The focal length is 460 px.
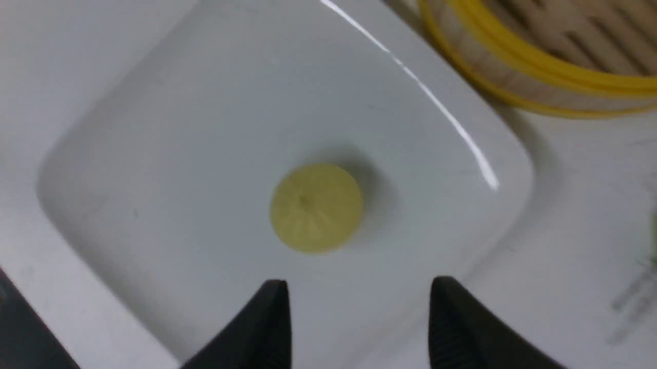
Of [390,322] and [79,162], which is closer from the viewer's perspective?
[390,322]

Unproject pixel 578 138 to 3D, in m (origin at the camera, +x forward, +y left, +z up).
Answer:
(0.285, -0.146, 0.033)

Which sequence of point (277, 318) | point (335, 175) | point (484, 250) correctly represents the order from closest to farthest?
1. point (277, 318)
2. point (335, 175)
3. point (484, 250)

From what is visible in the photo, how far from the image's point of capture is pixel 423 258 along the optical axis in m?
0.28

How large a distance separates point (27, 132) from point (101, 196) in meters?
0.07

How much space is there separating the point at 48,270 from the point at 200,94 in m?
0.15

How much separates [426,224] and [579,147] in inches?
4.09

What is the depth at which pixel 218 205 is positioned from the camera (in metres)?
0.30

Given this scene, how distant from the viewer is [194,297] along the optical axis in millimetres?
296

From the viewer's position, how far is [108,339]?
300 millimetres

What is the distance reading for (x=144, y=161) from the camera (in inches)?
11.93

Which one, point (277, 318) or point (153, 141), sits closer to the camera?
point (277, 318)

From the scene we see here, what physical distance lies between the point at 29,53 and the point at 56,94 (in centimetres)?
3.7

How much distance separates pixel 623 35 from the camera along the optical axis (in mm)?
242

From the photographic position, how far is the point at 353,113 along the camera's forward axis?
0.946 feet

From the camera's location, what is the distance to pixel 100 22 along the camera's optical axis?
0.32 meters

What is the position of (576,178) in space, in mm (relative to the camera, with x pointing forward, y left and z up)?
(285, -145, 9)

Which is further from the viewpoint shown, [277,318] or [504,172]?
[504,172]

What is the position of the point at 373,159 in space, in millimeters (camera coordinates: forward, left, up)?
(286, -22, 21)

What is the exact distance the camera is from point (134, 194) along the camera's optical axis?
30.3 cm

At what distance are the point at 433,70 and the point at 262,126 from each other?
0.11 meters

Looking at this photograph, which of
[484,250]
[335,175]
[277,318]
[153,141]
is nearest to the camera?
[277,318]

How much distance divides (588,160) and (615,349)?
0.12m
